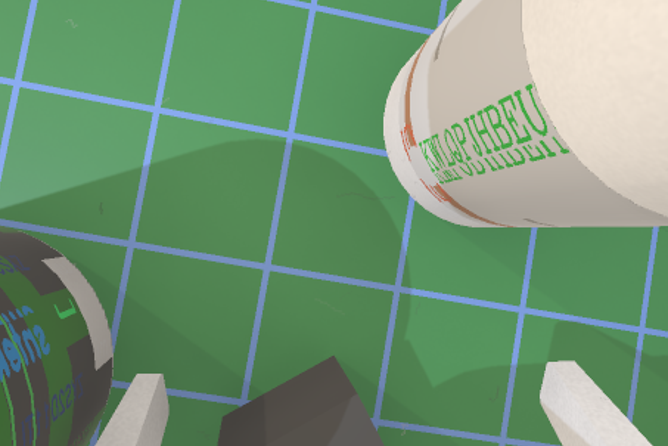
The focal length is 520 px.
To reach the bottle, the hand has to go right.
The spot at pixel (630, 251) lies ahead of the gripper tips, along the gripper axis, by 0.036 m.
With the gripper as reference, the spot at pixel (630, 251) sits to the right.
In image space, the end effector points at the bottle after moving up.
